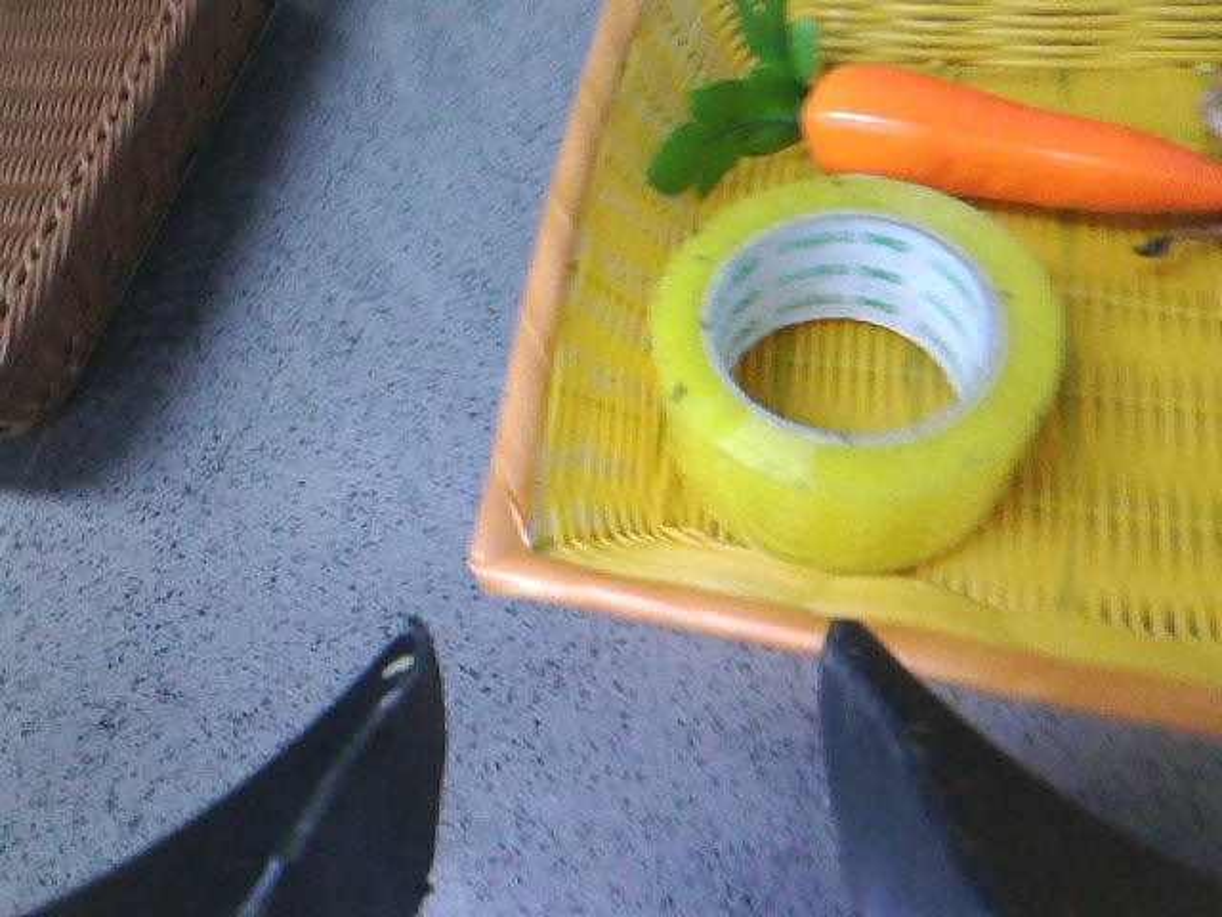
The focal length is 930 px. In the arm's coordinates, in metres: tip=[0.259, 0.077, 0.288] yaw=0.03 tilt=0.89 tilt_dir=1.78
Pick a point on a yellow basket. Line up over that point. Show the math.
Yellow basket: at (1083, 597)
Spot straight below the gripper: (760, 844)
Offset right in the picture ≈ 0.100 m
Offset up in the picture ≈ 0.060 m
Picture right, in the arm's axes = (cos(yaw), sin(yaw)) = (cos(0.03), sin(0.03)) = (1.000, 0.030)
Picture up, in the arm's axes = (-sin(yaw), cos(yaw)) = (-0.030, 1.000)
Move = offset right × picture right + offset up × picture up = 0.100 × (1.000, 0.030) + 0.060 × (-0.030, 1.000) = (0.098, 0.063) m
New position = tip + move = (0.259, 0.077) + (0.098, 0.063) = (0.357, 0.140) m
Distance to move = √(0.098² + 0.063²) = 0.117 m
Already lined up (within 0.02 m)? 0.117 ≥ 0.02, so no
